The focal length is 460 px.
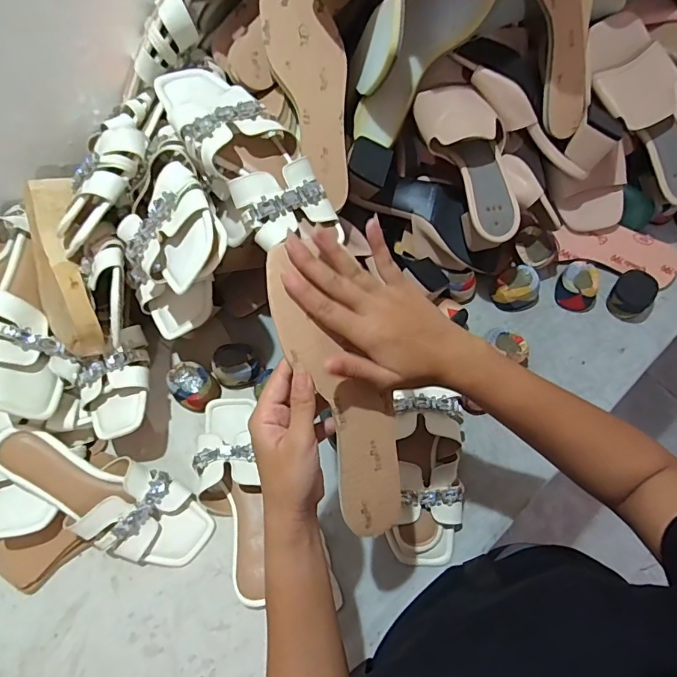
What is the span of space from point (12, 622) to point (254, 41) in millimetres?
698

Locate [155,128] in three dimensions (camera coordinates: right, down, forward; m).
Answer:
(-0.197, -0.227, 0.548)

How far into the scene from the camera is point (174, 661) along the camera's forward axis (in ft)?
1.563

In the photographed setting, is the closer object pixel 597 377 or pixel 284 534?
pixel 284 534

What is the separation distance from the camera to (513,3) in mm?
584

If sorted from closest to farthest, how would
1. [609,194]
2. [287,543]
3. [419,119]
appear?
[287,543], [419,119], [609,194]

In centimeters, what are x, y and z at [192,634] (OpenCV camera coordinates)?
(-15.7, 32.2, 48.8)

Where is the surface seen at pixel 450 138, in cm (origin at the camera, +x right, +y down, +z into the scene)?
(12.5, -21.6, 51.6)

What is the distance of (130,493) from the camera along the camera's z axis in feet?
1.657

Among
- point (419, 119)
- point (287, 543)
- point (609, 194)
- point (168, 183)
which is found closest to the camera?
point (287, 543)

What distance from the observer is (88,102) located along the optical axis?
59.9 centimetres

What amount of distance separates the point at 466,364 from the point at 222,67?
462 millimetres

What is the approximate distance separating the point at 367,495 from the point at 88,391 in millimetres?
375

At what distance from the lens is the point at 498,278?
0.605m

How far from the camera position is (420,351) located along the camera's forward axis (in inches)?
12.98

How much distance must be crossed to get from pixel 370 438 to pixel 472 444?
24.3 centimetres

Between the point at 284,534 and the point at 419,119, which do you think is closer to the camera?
the point at 284,534

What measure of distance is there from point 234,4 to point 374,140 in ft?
0.721

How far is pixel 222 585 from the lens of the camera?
506 mm

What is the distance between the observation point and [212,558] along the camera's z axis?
1.704ft

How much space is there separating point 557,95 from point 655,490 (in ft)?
1.431

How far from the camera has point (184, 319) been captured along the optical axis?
55.0 centimetres

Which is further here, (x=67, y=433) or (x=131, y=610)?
(x=67, y=433)
